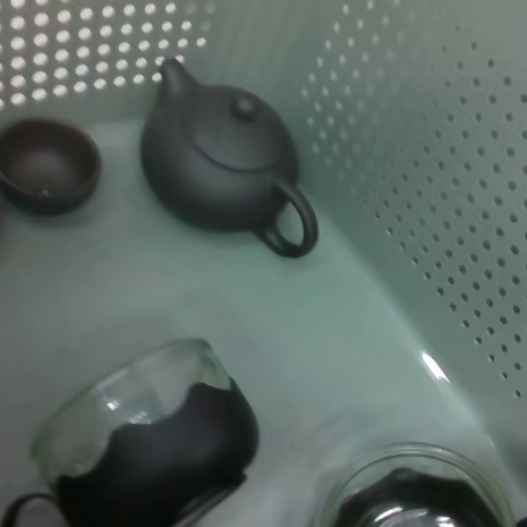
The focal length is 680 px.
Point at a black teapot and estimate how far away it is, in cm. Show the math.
Location: (219, 153)
Edge pixels: (146, 124), (304, 196)
Size in pixels = sqrt((304 - 146)^2 + (196 - 124)^2) = 174 px
Real size ≈ 8.4 cm
Distance from the camera = focal length * real size / size in pixels = 680 * 8.4 / 174 = 32.8 cm
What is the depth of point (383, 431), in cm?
32.4
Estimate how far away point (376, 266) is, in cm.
36.8
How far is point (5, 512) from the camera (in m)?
0.251
